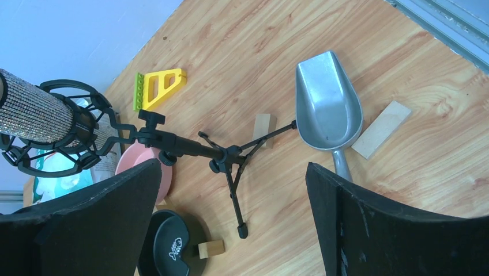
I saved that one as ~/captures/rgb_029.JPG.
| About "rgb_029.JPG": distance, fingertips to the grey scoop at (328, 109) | 23.5 cm |
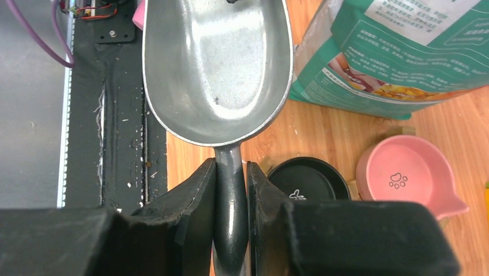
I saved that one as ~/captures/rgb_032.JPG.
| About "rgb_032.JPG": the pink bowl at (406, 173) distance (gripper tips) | 34.4 cm |
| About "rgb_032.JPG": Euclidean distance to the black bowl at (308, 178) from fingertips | 24.7 cm |
